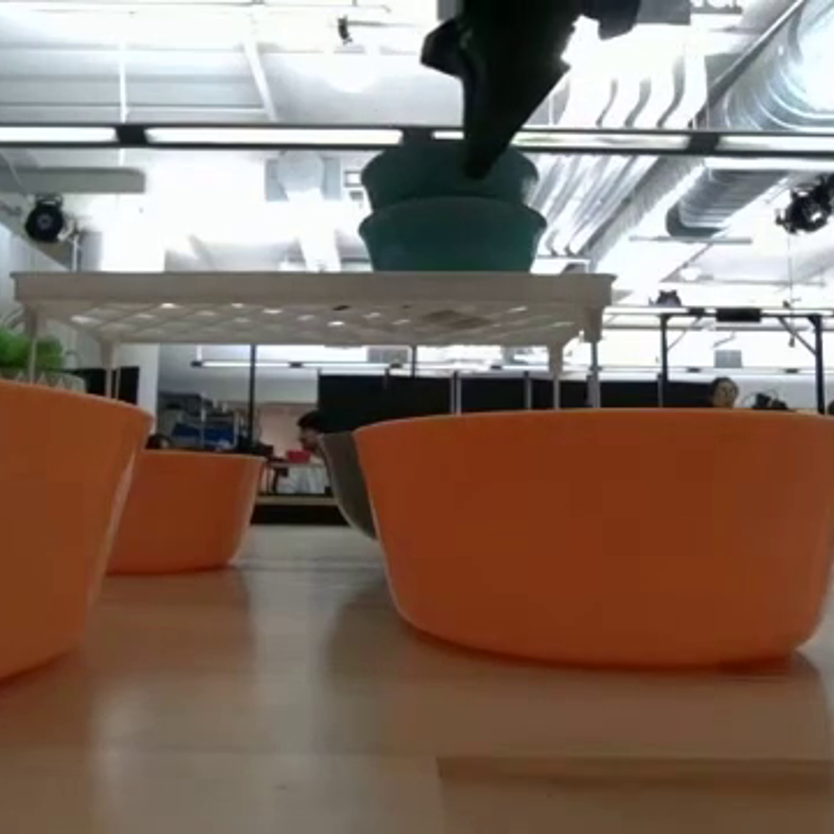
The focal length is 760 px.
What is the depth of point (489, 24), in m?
0.45
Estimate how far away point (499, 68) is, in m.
0.43
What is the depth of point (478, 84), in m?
0.44
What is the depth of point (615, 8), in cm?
36.2
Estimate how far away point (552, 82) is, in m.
0.43
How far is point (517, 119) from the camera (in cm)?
44.4
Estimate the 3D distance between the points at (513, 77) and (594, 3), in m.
0.08
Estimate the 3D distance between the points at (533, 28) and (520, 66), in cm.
2.7
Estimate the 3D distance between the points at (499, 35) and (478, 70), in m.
0.03
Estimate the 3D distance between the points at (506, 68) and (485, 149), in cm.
4.5
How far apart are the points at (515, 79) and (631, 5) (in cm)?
8.6
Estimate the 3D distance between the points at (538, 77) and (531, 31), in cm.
2.7
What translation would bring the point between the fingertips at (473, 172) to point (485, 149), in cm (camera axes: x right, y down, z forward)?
0.6, -1.1, -1.0
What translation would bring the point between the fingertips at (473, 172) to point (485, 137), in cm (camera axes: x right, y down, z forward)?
0.5, -1.6, -1.3
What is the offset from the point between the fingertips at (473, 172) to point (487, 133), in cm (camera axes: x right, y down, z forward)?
0.6, -1.9, -1.4
